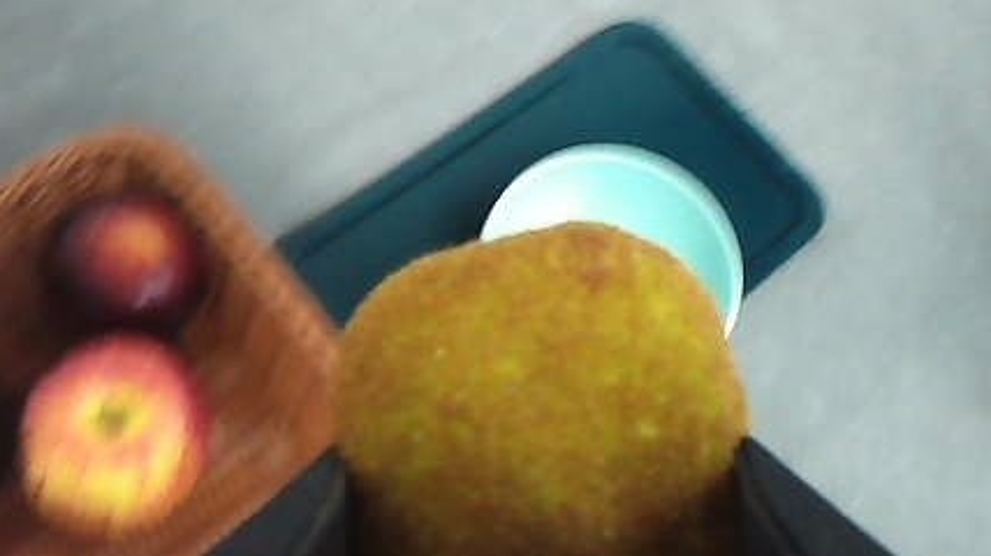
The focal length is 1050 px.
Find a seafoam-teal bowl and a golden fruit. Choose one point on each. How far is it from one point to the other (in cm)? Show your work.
Seafoam-teal bowl: at (635, 200), depth ≈ 51.6 cm
Golden fruit: at (542, 478), depth ≈ 10.5 cm
Gap across the image ≈ 5.7 cm
Depth gap = 51.6 - 10.5 = 41.1 cm
Straight-line distance = sqrt(gap across the image^2 + depth gap^2) = sqrt(5.7^2 + 41.1^2) = 41.5 cm
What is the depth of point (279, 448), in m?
0.467
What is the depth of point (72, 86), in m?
0.531
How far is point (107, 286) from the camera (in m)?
0.419
